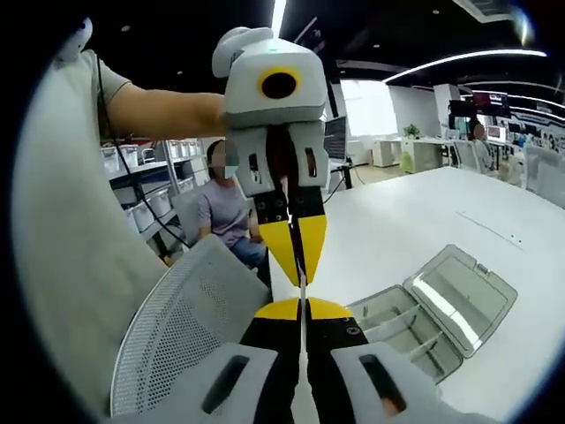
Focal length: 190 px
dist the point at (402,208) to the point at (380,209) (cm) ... 7.7
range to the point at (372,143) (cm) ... 443.6
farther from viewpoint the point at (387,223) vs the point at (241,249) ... point at (241,249)
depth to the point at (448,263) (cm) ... 21.7
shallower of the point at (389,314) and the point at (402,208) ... point at (389,314)
